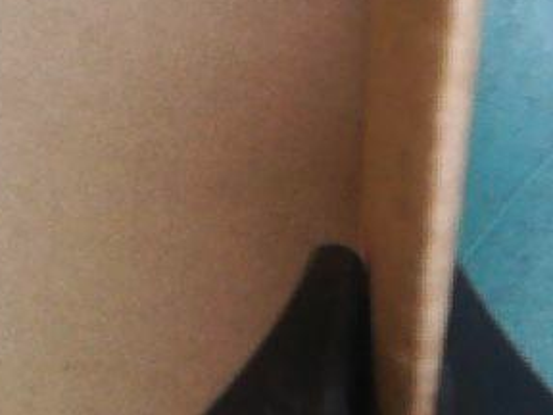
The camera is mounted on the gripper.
Q: Hey, which is nearer the camera, point (498, 400) or point (41, 269)?
A: Point (498, 400)
Q: Work out how far point (8, 72) is from the camera's viewpoint. Give it in centimetres.
A: 18 cm
Q: Along the viewing direction, how far away is point (527, 43)? Give it in centimetres.
A: 18 cm
Q: Camera-to-point (240, 281) range? Give it in centimetres.
A: 18 cm
Q: Point (321, 89) closer than 7 cm to the lens?
A: No
